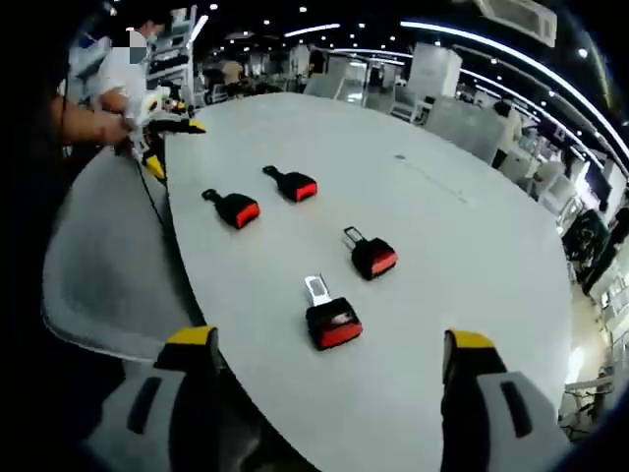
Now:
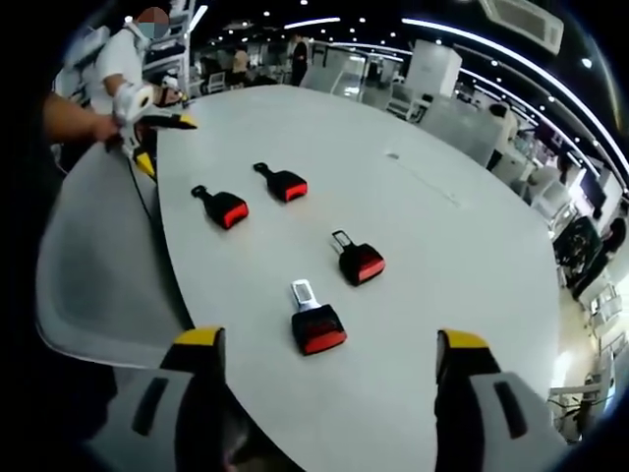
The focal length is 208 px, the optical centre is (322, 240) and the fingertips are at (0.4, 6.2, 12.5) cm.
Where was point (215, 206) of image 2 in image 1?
[227, 208]
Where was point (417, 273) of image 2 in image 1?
[429, 266]
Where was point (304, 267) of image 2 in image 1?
[316, 264]
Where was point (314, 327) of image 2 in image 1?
[329, 321]
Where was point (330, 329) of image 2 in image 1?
[346, 323]
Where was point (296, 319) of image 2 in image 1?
[310, 313]
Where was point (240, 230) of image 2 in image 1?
[252, 230]
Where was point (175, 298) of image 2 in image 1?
[187, 297]
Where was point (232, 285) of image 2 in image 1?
[245, 283]
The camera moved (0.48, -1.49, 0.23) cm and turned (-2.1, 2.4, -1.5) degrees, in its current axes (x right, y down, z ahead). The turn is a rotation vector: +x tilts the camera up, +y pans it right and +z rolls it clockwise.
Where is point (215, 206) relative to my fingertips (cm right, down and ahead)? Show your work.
In image 1: (227, 208)
Lens distortion: small
Corrected for the turn = (227, 208) rotated by (2.1, -2.4, 1.5) degrees = (217, 197)
Parallax in y = 197 - 206 = -9 px, too small to triangulate
Depth ~ 28.7 cm
Right of the camera ~ -16.3 cm
Down from the camera ~ -5.1 cm
From the fingertips = (right, down, depth) - fingertips = (-16.3, -5.1, 28.7) - (0.4, 6.2, 12.5) = (-16.7, -11.3, 16.2) cm
Between the fingers? no
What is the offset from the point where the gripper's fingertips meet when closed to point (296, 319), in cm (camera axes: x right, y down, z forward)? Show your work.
In image 1: (310, 313)
Lens distortion: small
Corrected for the turn = (310, 313) rotated by (2.1, -2.4, 1.5) degrees = (300, 304)
Parallax in y = 304 - 319 = -15 px
Pixels from centre = 304 - 240 = 64 px
Depth = (focal length * move down - pixels from centre * move ahead) / parallax = (208 * (-1.49) - 64 * 0.23) / (-15) = (-309.92 - 14.72) / (-15) = -324.64 / (-15) = 21.6 cm
Right of the camera ~ -2.8 cm
Down from the camera ~ 8.7 cm
From the fingertips = (right, down, depth) - fingertips = (-2.8, 8.7, 21.6) - (0.4, 6.2, 12.5) = (-3.2, 2.5, 9.1) cm
Between the fingers? no
